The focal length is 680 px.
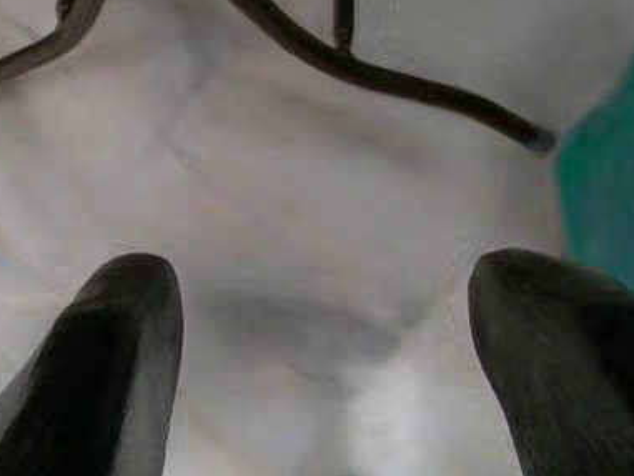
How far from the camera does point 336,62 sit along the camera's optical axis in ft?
1.82

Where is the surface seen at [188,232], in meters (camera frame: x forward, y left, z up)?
(0.685, 0.132, 0.006)

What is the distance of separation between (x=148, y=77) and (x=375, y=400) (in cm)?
41.7

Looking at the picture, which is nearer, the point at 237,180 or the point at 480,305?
the point at 480,305

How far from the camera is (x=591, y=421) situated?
7.1 cm

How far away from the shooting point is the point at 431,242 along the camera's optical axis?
67.7cm

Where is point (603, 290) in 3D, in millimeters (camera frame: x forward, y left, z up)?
(81, -33, -6)

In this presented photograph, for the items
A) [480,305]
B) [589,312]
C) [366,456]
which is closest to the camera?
[589,312]

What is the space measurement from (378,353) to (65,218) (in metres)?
0.35

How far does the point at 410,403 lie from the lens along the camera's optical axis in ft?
2.12

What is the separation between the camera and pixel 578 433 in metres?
0.07

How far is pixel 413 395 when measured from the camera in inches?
25.45

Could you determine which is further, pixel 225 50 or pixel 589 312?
pixel 225 50

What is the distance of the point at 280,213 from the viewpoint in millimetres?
686

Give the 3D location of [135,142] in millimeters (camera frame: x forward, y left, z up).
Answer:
(711, 196, 103)

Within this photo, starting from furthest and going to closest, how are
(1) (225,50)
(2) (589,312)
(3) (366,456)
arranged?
(1) (225,50) > (3) (366,456) > (2) (589,312)

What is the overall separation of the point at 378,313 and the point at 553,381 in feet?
1.93

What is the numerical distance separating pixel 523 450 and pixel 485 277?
0.02 meters

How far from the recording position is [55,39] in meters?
0.56

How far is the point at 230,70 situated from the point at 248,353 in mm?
303

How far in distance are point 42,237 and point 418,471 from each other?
0.44 meters

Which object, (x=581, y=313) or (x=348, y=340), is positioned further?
(x=348, y=340)

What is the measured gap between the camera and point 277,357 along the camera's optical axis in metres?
0.66
